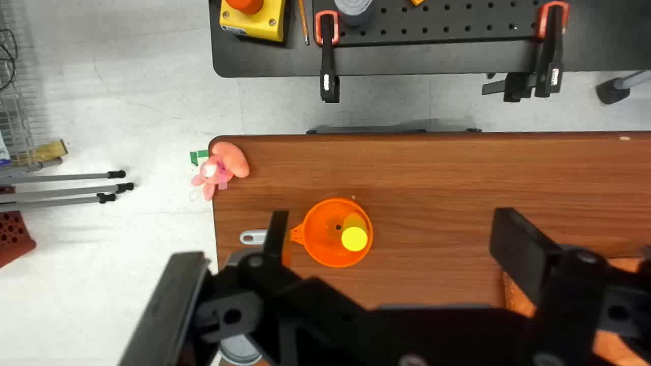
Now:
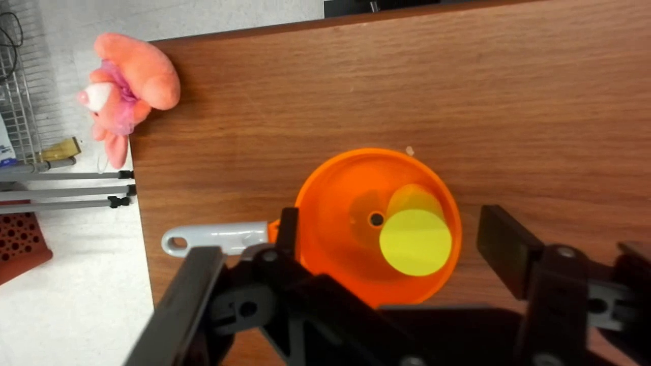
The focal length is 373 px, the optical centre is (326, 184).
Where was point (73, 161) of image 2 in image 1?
[60, 161]
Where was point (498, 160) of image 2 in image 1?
[394, 203]
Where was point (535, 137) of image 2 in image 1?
[409, 194]
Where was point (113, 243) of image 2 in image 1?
[98, 233]
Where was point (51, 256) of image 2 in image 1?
[34, 246]
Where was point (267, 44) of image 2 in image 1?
[291, 146]
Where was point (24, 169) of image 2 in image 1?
[20, 169]
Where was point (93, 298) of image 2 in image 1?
[76, 282]
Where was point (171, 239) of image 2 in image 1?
[244, 236]
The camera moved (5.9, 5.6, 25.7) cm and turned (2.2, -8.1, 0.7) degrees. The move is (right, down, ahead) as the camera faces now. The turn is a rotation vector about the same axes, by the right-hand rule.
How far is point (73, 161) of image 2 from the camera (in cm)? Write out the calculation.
Match in image 1: (60, 161)
Lens distortion: small
With the camera's turn undone = (60, 161) rotated by (-2.2, 8.1, -0.7) degrees = (133, 179)
Shift in x = 133 − 73 = 60 px
Pixels from centre = 133 − 326 = -193 px
Depth = (focal length × move right − pixels from centre × move ahead) / shift = (373 × 5.9 − (-193) × 25.7) / 60 = (2200.7 − (-4960.1)) / 60 = 7160.8 / 60 = 119.3 cm
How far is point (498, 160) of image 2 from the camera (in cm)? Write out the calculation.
Match in image 1: (394, 203)
Lens distortion: small
With the camera's turn undone = (394, 203) rotated by (-2.2, 8.1, -0.7) degrees = (451, 217)
Shift in y = 217 − 160 = 57 px
Pixels from centre = 217 − 184 = 33 px
Depth = (focal length × move down − pixels from centre × move ahead) / shift = (373 × 5.6 − 33 × 25.7) / 57 = (2088.8 − 848.1) / 57 = 1240.7 / 57 = 21.8 cm
